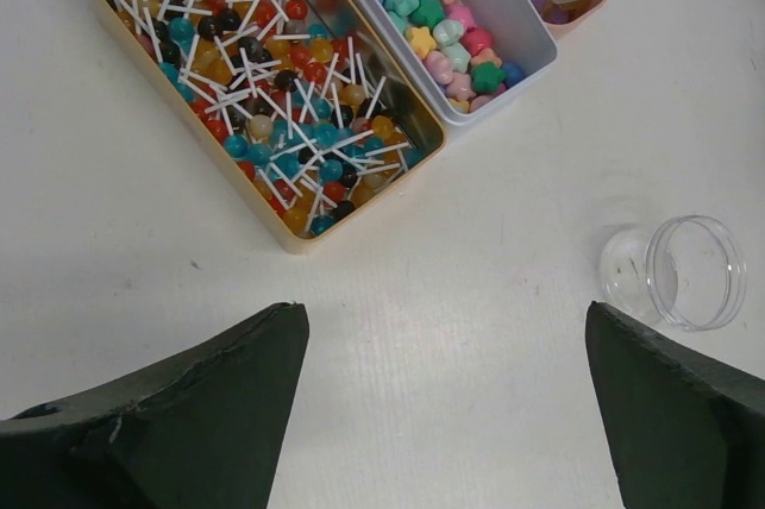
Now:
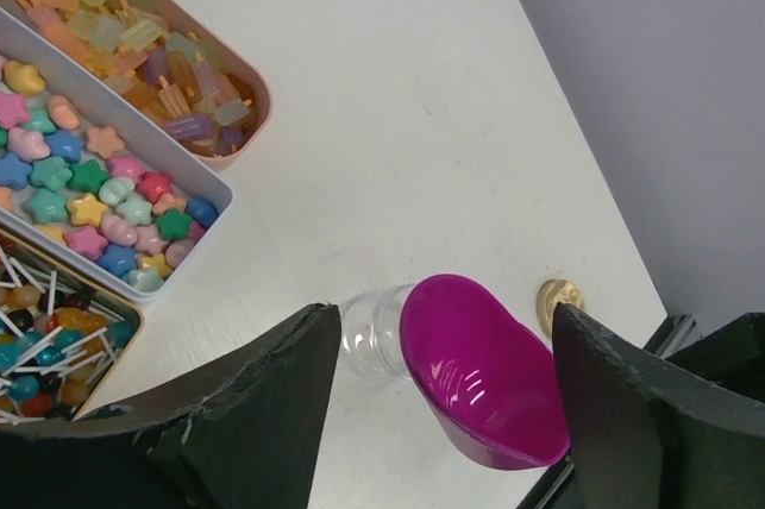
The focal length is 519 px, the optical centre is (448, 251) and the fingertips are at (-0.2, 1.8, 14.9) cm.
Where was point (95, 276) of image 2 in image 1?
[423, 88]
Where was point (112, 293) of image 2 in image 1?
[430, 109]
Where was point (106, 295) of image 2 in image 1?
[418, 114]
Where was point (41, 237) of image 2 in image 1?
[398, 38]
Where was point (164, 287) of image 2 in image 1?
[470, 122]
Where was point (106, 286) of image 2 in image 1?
[428, 100]
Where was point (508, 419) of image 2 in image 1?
out of view
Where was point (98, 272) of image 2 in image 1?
[428, 85]
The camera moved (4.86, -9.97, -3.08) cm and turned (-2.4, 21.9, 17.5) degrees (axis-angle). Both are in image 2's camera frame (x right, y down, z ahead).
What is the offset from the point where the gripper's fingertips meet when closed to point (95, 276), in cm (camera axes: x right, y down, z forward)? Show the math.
In image 1: (423, 88)
Lens distortion: small
Corrected for the turn = (423, 88) rotated by (2.4, -21.9, -17.5) degrees = (150, 93)
Parallax in y = 93 − 276 = -183 px
Pixels from centre = 93 − 251 = -158 px
Depth = (focal length × move down − pixels from centre × move ahead) ÷ parallax = (519 × (-9.97) − (-158) × (-3.08)) ÷ (-183) = (-5174.43 − 486.64) ÷ (-183) = -5661.07 ÷ (-183) = 30.9 cm
Right of the camera ≈ -21.4 cm
Down from the camera ≈ 1.5 cm
Offset = (right, down, depth) − fingertips = (-21.4, 1.5, 30.9) − (-0.2, 1.8, 14.9) = (-21.2, -0.3, 16.0) cm
Would the fingertips close on that exact spot? no
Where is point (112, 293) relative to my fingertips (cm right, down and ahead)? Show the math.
In image 1: (430, 109)
Lens distortion: small
Corrected for the turn = (430, 109) rotated by (2.4, -21.9, -17.5) degrees = (166, 115)
Parallax in y = 115 − 293 = -178 px
Pixels from centre = 115 − 251 = -136 px
Depth = (focal length × move down − pixels from centre × move ahead) ÷ parallax = (519 × (-9.97) − (-136) × (-3.08)) ÷ (-178) = (-5174.43 − 418.88) ÷ (-178) = -5593.31 ÷ (-178) = 31.4 cm
Right of the camera ≈ -20.7 cm
Down from the camera ≈ 2.6 cm
Offset = (right, down, depth) − fingertips = (-20.7, 2.6, 31.4) − (-0.2, 1.8, 14.9) = (-20.5, 0.8, 16.5) cm
Would the fingertips close on that exact spot? no
